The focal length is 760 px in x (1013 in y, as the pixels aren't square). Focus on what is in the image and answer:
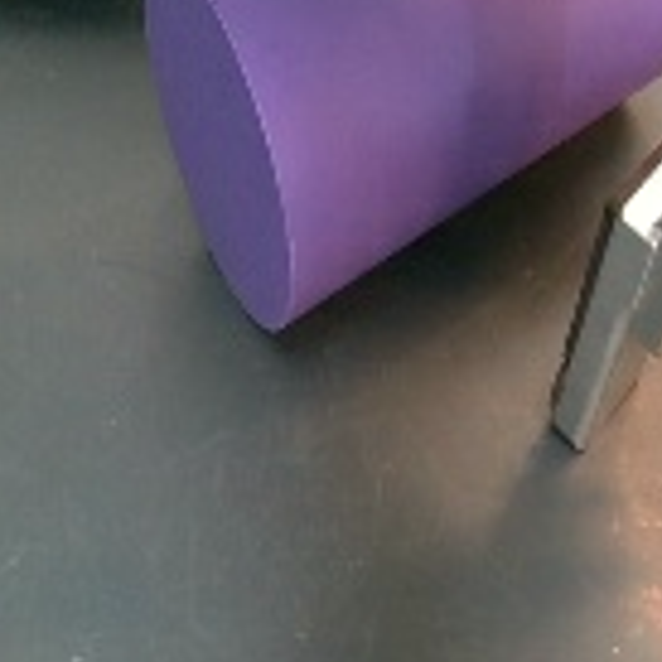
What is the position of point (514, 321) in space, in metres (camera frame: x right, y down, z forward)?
(0.035, -0.001, 0.142)

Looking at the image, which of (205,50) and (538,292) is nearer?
(205,50)

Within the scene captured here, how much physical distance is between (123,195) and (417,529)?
83mm

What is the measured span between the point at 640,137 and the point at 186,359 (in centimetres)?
10.7

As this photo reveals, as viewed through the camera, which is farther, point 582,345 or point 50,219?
point 50,219

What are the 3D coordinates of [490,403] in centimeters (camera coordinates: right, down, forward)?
(2.8, 1.0, 13.2)

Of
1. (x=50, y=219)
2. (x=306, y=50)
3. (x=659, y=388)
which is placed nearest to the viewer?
(x=306, y=50)

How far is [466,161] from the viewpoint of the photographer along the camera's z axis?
12.6 cm

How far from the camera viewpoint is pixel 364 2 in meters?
0.11

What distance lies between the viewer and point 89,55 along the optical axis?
7.28 inches

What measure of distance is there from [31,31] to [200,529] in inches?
4.64

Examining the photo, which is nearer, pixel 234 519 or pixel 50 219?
pixel 234 519

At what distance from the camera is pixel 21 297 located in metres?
0.15

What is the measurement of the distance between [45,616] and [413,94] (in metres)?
0.08

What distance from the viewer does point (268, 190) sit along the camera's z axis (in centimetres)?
11.2

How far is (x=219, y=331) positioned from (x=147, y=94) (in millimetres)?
59

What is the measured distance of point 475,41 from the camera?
0.12 m

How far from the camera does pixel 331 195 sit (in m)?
0.11

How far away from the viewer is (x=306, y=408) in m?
0.13

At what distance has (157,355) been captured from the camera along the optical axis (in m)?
0.14

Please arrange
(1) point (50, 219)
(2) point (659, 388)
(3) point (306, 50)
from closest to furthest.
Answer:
1. (3) point (306, 50)
2. (2) point (659, 388)
3. (1) point (50, 219)

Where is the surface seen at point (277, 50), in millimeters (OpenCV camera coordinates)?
(-7, -29, 107)
